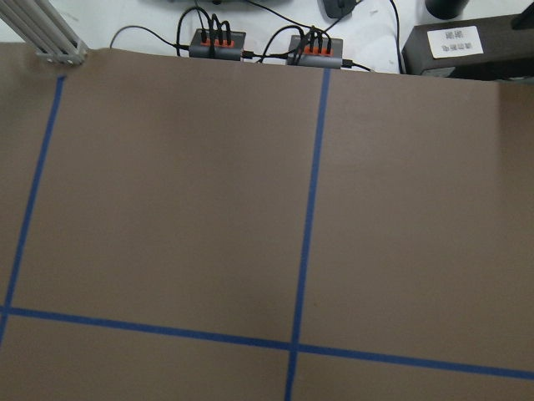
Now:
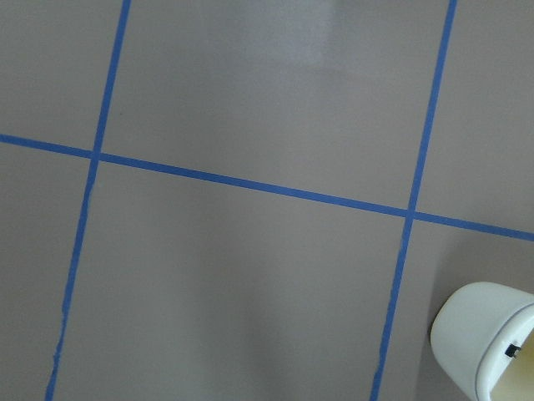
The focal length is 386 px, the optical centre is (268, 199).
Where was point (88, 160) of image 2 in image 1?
[288, 352]
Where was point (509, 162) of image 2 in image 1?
out of view
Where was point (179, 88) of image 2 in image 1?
[367, 275]
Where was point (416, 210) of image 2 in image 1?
out of view
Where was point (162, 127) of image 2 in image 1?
[355, 314]
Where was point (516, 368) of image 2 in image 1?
out of view
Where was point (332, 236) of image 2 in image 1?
out of view
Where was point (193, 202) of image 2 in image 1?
[394, 389]
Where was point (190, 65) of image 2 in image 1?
[374, 253]
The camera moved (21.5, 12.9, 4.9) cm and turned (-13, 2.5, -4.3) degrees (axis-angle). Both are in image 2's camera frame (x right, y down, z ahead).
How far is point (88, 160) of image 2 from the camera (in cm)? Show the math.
Match in image 1: (288, 352)
Lens distortion: small
With the camera's turn undone = (288, 352) rotated by (13, -2.5, 4.3) degrees = (263, 258)
Disparity in x = 263 - 88 = 175 px
Pixels from centre = 263 - 268 = -5 px
Depth = (focal length * move right - pixels from centre * move ahead) / disparity = (386 * 21.5 - (-5) * 4.9) / 175 = (8299 - (-24.5)) / 175 = 8323.5 / 175 = 47.6 cm
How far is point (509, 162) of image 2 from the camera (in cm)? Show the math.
Match in image 1: out of view, so can't triangulate
Estimated depth ≈ 48.9 cm
